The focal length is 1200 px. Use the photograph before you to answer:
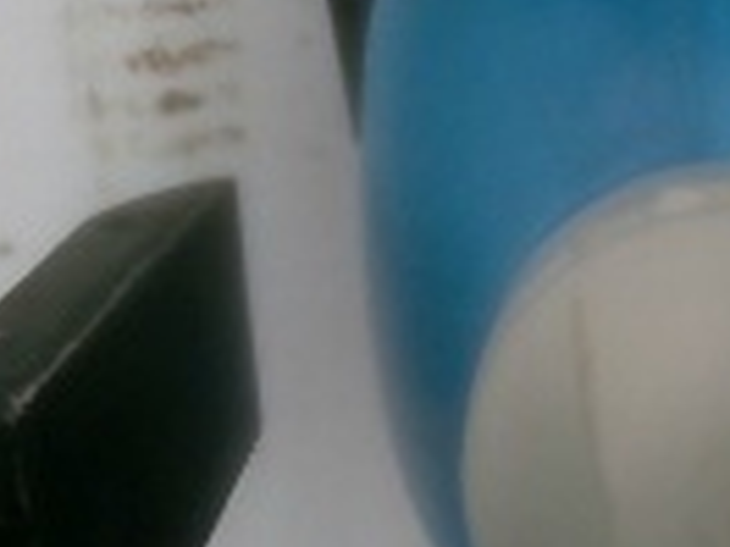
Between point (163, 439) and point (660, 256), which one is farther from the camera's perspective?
point (163, 439)

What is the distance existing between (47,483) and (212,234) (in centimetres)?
2.9

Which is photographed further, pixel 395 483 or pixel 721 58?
pixel 395 483

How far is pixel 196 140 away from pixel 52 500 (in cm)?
23.8

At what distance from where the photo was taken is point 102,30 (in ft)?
1.014

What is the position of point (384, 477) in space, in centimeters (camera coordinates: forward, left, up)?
(31.6, -0.6, -5.3)

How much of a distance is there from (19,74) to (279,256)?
79 mm

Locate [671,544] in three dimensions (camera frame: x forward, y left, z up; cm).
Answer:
(6.4, -1.7, -1.5)

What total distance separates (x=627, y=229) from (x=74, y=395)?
0.036 metres

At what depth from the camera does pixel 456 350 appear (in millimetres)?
89

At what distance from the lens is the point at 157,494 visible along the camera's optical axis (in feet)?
0.295

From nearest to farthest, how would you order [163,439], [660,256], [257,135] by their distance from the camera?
1. [660,256]
2. [163,439]
3. [257,135]

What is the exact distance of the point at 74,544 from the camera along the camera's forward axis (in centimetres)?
7.9

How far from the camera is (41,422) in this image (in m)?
0.076

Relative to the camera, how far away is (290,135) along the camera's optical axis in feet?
0.999

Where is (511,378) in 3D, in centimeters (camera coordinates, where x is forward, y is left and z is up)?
(7.4, -0.9, -0.6)

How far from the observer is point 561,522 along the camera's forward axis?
0.071 m

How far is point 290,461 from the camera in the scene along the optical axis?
1.051ft

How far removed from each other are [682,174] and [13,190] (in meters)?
0.267

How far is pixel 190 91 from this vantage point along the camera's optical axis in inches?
12.10

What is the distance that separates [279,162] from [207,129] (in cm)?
2.0

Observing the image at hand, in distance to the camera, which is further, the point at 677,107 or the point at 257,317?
the point at 257,317

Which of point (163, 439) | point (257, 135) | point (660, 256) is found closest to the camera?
point (660, 256)
